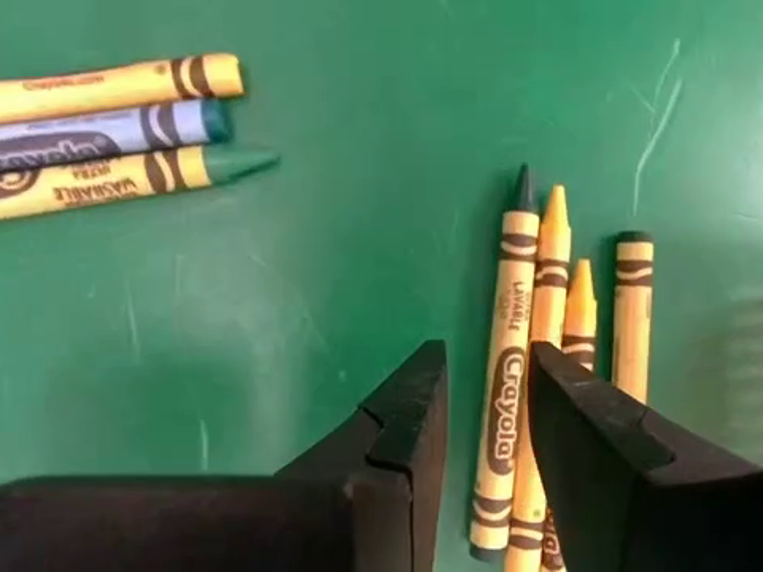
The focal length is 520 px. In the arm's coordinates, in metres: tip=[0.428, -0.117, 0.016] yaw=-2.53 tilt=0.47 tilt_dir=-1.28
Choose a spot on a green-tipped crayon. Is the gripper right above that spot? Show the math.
Green-tipped crayon: at (509, 390)
Where the gripper would land: (484, 366)
Offset right in the image ≈ 0.006 m
Offset up in the image ≈ -0.005 m
Image right, in the arm's axes = (cos(yaw), sin(yaw)) = (cos(-2.53), sin(-2.53)) = (-0.819, -0.574)
Image up, in the arm's axes = (-sin(yaw), cos(yaw)) = (0.574, -0.819)
Move = offset right × image right + offset up × image up = 0.006 × (-0.819, -0.574) + (-0.005) × (0.574, -0.819) = (-0.008, 0.001) m
Goal = tip + move = (0.428, -0.117) + (-0.008, 0.001) = (0.420, -0.116) m
Length of the move = √((-0.008)² + 0.001²) = 0.008 m
Lined up (within 0.02 m)? 0.008 < 0.02, so yes
